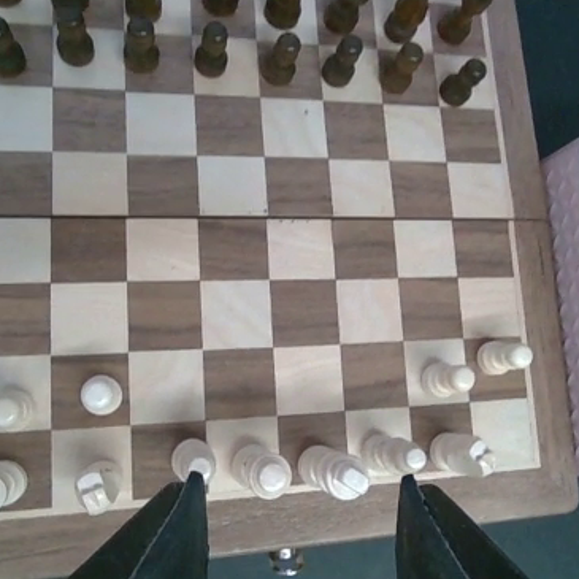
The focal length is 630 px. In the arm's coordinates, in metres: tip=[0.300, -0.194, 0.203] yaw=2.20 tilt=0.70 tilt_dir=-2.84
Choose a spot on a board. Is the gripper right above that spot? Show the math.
Board: at (268, 260)
Spot straight below the gripper: (200, 464)
Gap right in the image ≈ 0.027 m
Gap up in the image ≈ 0.088 m
Image right, in the arm's axes = (cos(yaw), sin(yaw)) = (cos(2.20), sin(2.20)) = (-0.589, 0.808)
Image up, in the arm's axes = (-sin(yaw), cos(yaw)) = (-0.808, -0.589)
Move = gap right × image right + gap up × image up = 0.027 × (-0.589, 0.808) + 0.088 × (-0.808, -0.589) = (-0.087, -0.030) m
Target = tip + move = (0.300, -0.194) + (-0.087, -0.030) = (0.213, -0.224) m
Length of the move = √((-0.087)² + (-0.030)²) = 0.092 m
Lined up (within 0.02 m)? 0.092 ≥ 0.02, so no
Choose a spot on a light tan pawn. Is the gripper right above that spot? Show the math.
Light tan pawn: at (497, 359)
Spot straight below the gripper: (200, 464)
Gap right in the image ≈ 0.131 m
Gap up in the image ≈ 0.047 m
Image right, in the arm's axes = (cos(yaw), sin(yaw)) = (cos(2.20), sin(2.20)) = (-0.589, 0.808)
Image up, in the arm's axes = (-sin(yaw), cos(yaw)) = (-0.808, -0.589)
Move = gap right × image right + gap up × image up = 0.131 × (-0.589, 0.808) + 0.047 × (-0.808, -0.589) = (-0.115, 0.078) m
Target = tip + move = (0.300, -0.194) + (-0.115, 0.078) = (0.185, -0.116) m
Length of the move = √((-0.115)² + 0.078²) = 0.139 m
Lined up (within 0.02 m)? 0.139 ≥ 0.02, so no
